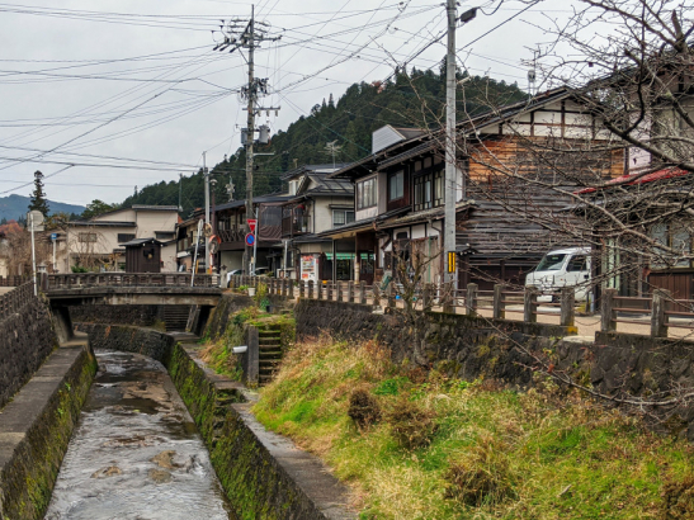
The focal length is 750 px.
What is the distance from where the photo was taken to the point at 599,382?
452 inches

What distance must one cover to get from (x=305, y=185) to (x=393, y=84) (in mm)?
41242

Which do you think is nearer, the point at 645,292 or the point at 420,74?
the point at 420,74

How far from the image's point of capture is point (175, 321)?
168 feet

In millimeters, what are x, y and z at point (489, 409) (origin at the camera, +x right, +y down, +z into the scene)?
(2366, 2497, 12593)

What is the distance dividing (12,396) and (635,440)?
58.1 feet

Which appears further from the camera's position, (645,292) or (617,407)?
(645,292)

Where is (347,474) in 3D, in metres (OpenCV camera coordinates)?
(0.00, 3.56, 12.27)

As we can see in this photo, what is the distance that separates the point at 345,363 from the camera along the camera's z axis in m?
19.1

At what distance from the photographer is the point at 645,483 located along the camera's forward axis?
844cm

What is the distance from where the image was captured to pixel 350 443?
44.8ft

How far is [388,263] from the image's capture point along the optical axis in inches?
1297

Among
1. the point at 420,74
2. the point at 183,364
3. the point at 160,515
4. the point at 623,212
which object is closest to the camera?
the point at 623,212

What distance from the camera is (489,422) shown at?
11908 mm

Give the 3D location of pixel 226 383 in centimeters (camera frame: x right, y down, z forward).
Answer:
(-405, 415, 2473)

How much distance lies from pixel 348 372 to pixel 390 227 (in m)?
14.9

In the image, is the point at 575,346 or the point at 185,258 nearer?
the point at 575,346

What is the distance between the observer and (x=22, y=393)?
2194 cm

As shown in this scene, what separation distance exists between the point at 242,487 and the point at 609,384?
8.75 m

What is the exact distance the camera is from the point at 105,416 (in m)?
27.0

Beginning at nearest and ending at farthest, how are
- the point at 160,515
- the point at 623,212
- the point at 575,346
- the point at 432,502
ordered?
the point at 623,212 < the point at 432,502 < the point at 575,346 < the point at 160,515

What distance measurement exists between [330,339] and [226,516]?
25.1ft

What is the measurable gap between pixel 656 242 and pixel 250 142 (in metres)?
33.5
